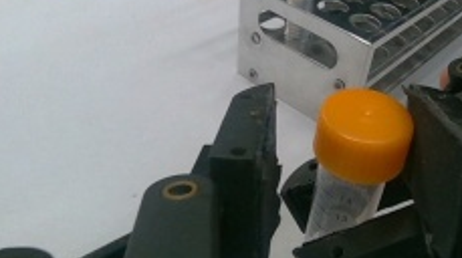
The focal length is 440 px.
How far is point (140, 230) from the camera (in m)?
0.063
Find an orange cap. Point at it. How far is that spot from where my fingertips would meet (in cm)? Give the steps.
Where the fingertips would meet: at (335, 122), depth ≈ 11.2 cm
Orange cap: at (364, 138), depth ≈ 9.1 cm
Forward = object depth - fingertip depth = 9.1 - 11.2 = -2.1 cm
Right of the fingertips ≈ 0.4 cm
Down from the fingertips ≈ 0.3 cm
Distance = √(forward² + right² + down²) = √((-2.1)² + 0.4² + 0.3²) = 2.2 cm
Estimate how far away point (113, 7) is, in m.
0.385
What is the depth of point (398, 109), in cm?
9.8
